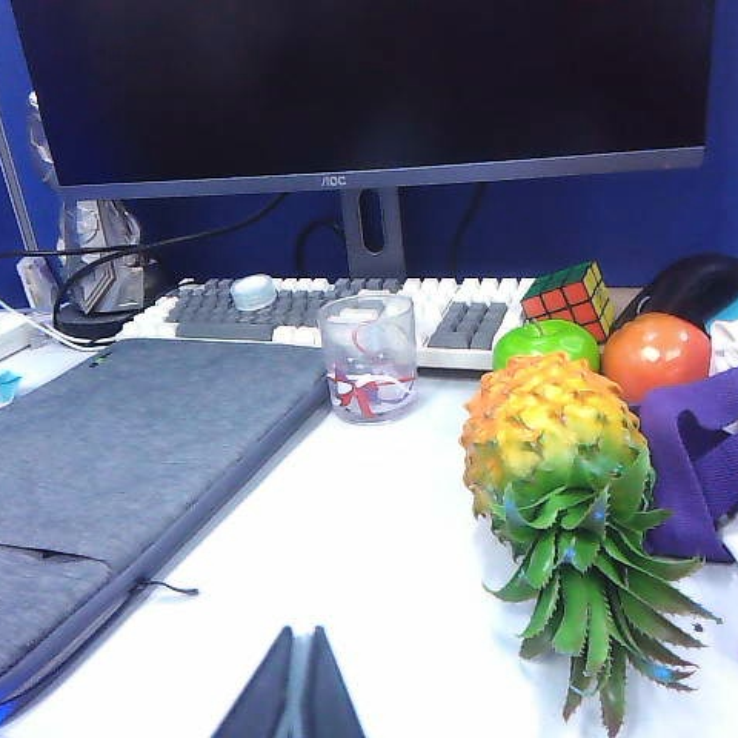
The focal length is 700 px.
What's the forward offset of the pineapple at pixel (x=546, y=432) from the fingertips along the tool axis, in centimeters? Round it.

21 centimeters

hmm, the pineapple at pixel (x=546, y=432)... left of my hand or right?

Right

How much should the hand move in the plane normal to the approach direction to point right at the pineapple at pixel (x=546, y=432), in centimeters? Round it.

9 centimeters right; 12 centimeters down

